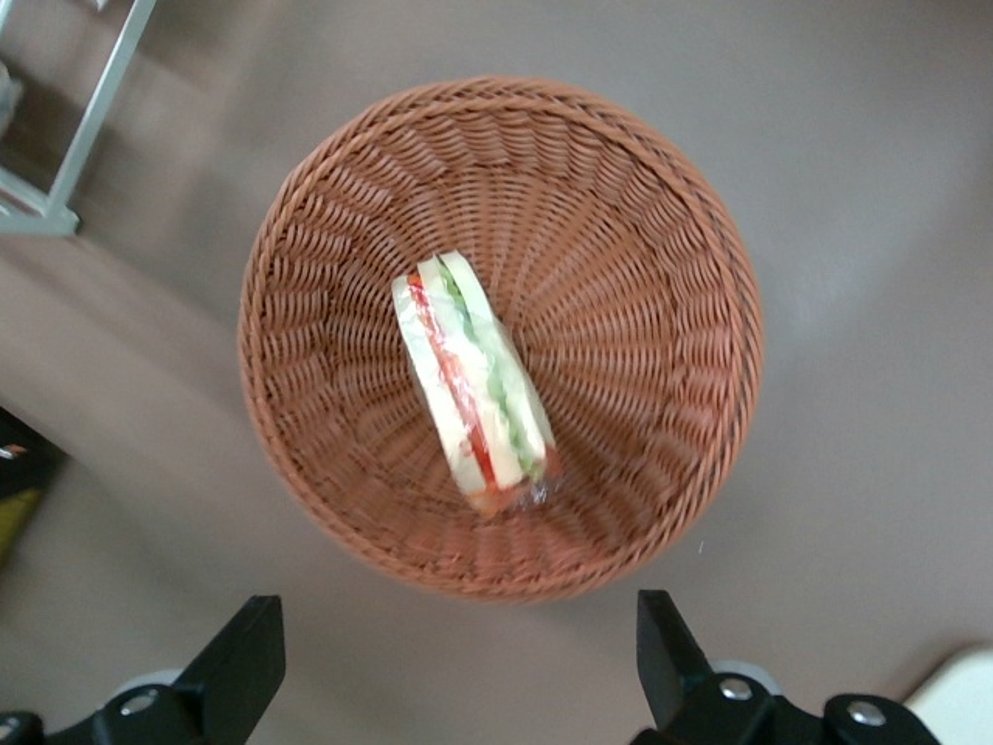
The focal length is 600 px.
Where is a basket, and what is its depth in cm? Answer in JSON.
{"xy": [653, 311], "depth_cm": 36.3}
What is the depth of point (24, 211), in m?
0.385
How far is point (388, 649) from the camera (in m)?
0.441
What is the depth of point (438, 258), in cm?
36.3
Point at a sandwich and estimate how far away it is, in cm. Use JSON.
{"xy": [474, 388], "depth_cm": 33.5}
